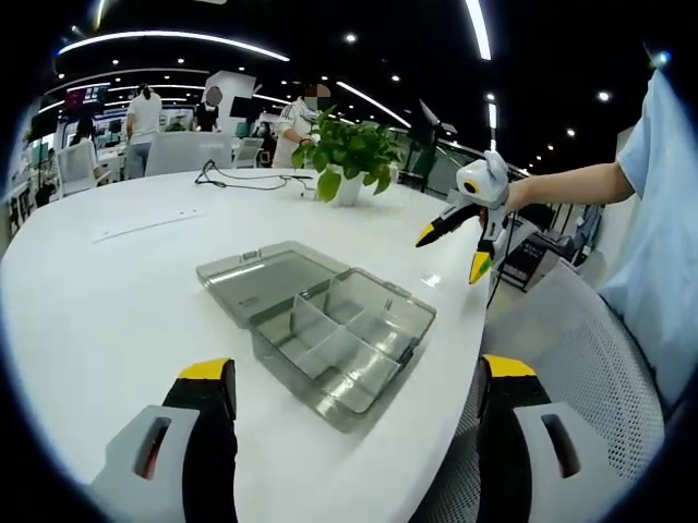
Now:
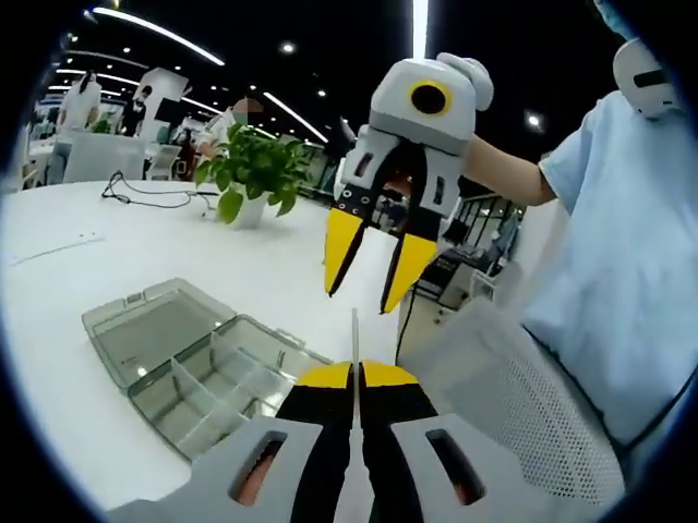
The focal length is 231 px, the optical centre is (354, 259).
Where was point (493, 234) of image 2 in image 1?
[578, 220]
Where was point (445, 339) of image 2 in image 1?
[530, 303]
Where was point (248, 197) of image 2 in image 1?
[345, 177]
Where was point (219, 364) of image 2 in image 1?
[332, 307]
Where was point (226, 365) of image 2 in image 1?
[339, 308]
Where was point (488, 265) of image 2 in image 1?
[573, 253]
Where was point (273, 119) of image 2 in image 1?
[351, 106]
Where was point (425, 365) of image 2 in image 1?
[514, 328]
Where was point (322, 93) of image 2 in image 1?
[396, 78]
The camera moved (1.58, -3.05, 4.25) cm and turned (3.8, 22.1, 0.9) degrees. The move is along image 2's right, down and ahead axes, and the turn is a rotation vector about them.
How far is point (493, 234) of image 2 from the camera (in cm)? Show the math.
In image 1: (578, 220)
Lens distortion: too large to triangulate
Estimated depth ≈ 259.6 cm
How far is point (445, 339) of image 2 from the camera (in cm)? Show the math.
In image 1: (530, 303)
Lens distortion: too large to triangulate
Estimated depth ≈ 29.1 cm
